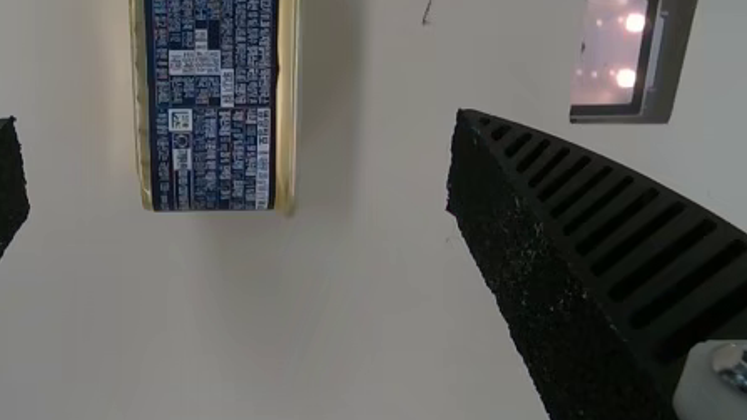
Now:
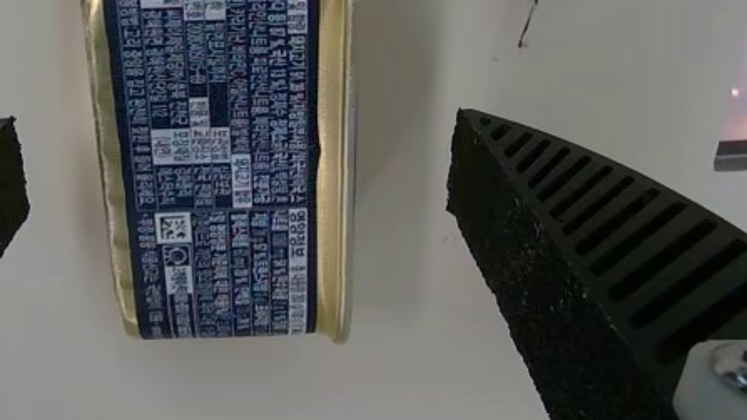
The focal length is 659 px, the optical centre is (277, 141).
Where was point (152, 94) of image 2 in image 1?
[171, 26]
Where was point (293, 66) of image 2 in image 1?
[262, 10]
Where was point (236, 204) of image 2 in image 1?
[223, 104]
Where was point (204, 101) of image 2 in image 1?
[204, 31]
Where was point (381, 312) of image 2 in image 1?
[325, 228]
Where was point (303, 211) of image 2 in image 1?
[267, 110]
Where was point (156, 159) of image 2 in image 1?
[171, 71]
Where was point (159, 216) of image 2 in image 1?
[171, 111]
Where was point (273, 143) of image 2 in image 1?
[248, 61]
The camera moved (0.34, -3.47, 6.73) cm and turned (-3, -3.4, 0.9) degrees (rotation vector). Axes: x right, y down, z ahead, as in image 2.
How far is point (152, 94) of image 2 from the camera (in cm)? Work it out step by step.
Same point in image 1: (171, 26)
Lens distortion: small
Without the rotation = (171, 26) rotated by (3, 3.4, -0.9) degrees = (208, -7)
Shift in y = -7 − 94 = -101 px
Pixels from centre = -7 − 141 = -148 px
Depth = (focal length × move down − pixels from centre × move ahead) / shift = (659 × (-3.47) − (-148) × 6.73) / (-101) = (-2286.73 − (-996.04)) / (-101) = -1290.69 / (-101) = 12.8 cm
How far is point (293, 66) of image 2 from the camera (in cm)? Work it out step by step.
Same point in image 1: (262, 10)
Lens distortion: small
Without the rotation = (262, 10) rotated by (3, 3.4, -0.9) degrees = (299, -26)
Shift in y = -26 − 66 = -92 px
Pixels from centre = -26 − 141 = -167 px
Depth = (focal length × move down − pixels from centre × move ahead) / shift = (659 × (-3.47) − (-167) × 6.73) / (-92) = (-2286.73 − (-1123.91)) / (-92) = -1162.82 / (-92) = 12.6 cm
